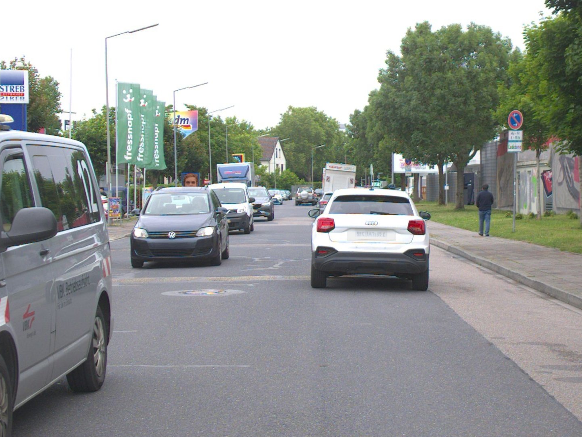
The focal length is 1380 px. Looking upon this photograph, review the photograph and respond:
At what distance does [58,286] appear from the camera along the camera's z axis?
860 centimetres

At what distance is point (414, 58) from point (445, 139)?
551 centimetres

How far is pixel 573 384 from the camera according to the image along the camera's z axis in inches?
442

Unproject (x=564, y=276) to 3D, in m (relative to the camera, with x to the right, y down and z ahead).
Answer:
(4.69, 0.99, 23.60)

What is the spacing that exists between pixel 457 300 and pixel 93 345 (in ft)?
33.7

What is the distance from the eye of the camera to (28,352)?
8023 millimetres

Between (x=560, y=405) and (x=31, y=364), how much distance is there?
4139mm

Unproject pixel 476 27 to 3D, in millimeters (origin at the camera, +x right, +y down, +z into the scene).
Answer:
(10135, -10405, 75328)

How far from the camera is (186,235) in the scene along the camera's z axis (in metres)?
26.6

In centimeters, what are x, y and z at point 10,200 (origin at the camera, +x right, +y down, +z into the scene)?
(-158, -10, 782)

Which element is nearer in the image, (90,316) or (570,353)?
(90,316)

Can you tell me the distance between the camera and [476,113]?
73.2 meters

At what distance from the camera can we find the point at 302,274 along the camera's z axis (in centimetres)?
2398

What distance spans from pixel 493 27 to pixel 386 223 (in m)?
59.5

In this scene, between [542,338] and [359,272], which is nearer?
[542,338]

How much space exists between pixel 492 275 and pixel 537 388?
15.1m

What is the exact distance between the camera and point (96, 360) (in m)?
10.1

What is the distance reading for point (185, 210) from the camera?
29.2 meters

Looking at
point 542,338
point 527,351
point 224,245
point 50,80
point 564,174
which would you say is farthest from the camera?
point 564,174

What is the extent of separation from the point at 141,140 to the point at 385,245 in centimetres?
4958

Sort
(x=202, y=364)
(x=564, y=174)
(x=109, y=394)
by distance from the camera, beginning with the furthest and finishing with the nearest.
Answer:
1. (x=564, y=174)
2. (x=202, y=364)
3. (x=109, y=394)

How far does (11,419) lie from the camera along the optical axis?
7355 mm

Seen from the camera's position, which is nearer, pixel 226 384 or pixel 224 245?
pixel 226 384
